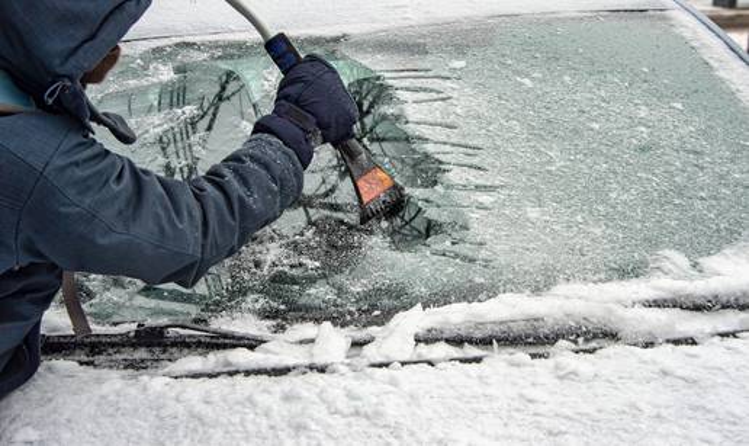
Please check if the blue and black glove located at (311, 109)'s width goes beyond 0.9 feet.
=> No
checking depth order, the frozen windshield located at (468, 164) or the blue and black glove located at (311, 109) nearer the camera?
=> The blue and black glove
